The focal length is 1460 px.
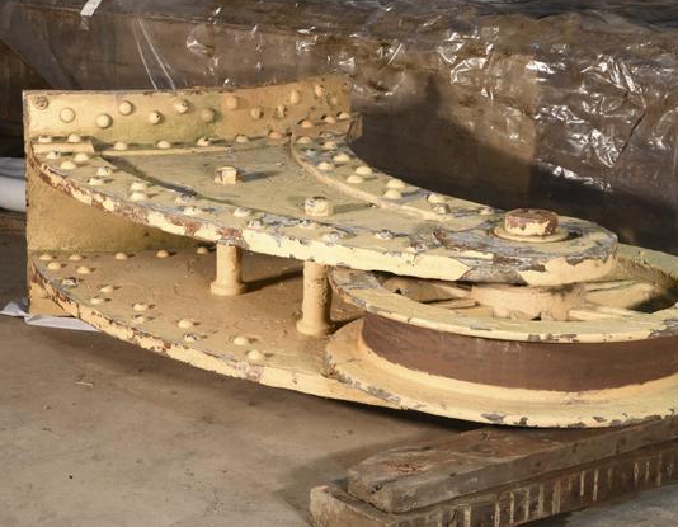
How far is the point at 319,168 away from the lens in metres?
3.59

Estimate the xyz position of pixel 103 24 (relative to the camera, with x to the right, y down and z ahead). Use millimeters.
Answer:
(-969, -983, 6071)

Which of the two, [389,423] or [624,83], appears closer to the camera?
[389,423]

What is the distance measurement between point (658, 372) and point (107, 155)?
1.58m

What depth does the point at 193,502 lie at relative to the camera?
300cm

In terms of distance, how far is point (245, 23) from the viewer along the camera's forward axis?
5.61 meters

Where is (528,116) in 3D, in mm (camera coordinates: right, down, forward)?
(632, -490, 4860)

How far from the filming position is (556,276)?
2901mm

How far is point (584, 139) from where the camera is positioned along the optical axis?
4.76 m

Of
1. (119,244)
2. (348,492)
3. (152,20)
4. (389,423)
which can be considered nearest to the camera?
(348,492)

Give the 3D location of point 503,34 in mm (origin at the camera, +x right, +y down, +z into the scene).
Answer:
(556, -772, 4941)

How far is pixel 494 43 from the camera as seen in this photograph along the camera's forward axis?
4942mm

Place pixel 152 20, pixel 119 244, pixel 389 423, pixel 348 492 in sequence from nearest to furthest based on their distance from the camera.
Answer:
pixel 348 492
pixel 389 423
pixel 119 244
pixel 152 20

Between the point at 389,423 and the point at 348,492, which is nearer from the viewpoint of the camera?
the point at 348,492

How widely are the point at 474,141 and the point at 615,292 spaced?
6.00 feet

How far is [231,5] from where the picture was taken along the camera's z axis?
225 inches

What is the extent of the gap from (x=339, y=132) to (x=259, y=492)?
1.31m

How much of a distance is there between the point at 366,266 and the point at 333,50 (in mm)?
2491

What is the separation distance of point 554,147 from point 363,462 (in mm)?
2235

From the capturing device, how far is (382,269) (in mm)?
2948

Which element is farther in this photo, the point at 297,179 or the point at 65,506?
the point at 297,179

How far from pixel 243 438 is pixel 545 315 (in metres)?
0.79

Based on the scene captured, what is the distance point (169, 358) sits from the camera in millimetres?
3901
